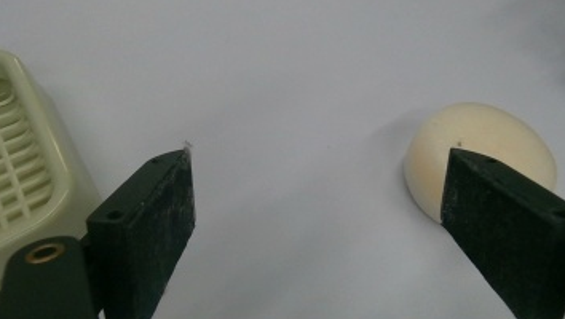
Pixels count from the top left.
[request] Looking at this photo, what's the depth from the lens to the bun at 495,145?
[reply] 0.16 m.
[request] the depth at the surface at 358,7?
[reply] 0.28 m.
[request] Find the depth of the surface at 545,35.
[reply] 0.28 m.
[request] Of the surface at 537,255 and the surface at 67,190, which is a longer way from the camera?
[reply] The surface at 67,190.
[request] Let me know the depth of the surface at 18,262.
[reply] 0.06 m.
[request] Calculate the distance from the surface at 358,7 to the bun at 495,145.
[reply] 0.17 m.
